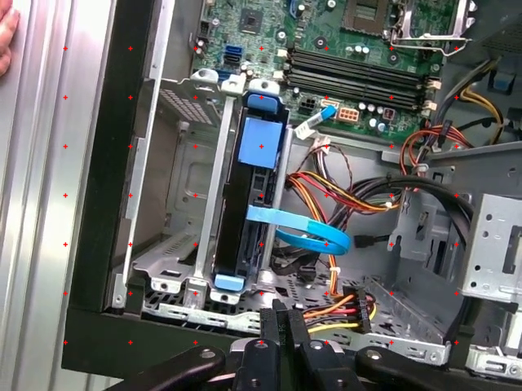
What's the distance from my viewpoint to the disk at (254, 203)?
19.0 cm

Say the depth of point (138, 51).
16.4 cm

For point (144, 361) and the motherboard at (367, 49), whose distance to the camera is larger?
the motherboard at (367, 49)

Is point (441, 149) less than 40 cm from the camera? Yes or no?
yes

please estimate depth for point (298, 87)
31.6 cm

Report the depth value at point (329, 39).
31.9 cm

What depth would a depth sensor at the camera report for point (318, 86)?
31.5 cm

